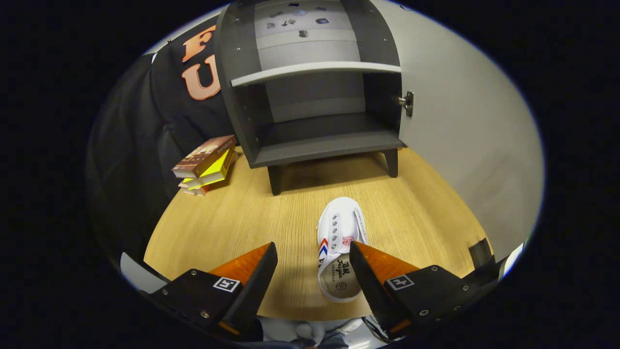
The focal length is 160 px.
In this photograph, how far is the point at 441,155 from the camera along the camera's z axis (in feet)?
0.626

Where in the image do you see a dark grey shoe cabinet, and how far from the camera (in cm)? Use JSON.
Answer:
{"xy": [319, 140], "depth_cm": 34.4}

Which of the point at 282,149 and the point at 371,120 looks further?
the point at 371,120

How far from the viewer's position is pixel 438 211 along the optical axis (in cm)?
27.2

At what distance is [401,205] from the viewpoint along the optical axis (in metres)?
0.308

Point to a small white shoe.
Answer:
[339, 242]

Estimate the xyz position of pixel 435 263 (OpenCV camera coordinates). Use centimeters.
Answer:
(21.5, 17.1, 18.1)

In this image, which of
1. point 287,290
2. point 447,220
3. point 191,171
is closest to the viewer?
point 287,290

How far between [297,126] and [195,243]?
46.2 centimetres

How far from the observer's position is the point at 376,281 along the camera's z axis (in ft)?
0.252

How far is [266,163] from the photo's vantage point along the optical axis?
30.1 cm

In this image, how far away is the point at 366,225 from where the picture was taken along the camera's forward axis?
0.930ft

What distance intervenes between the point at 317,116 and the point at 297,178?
10.49 inches

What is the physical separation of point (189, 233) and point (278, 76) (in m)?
0.466

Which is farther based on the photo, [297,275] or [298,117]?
[298,117]

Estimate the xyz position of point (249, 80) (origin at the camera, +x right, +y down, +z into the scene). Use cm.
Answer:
(-11.0, -19.4, 20.0)

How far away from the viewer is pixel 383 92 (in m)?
0.320

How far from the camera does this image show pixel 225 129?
2.033ft

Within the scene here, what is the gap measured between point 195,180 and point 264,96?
1.161ft
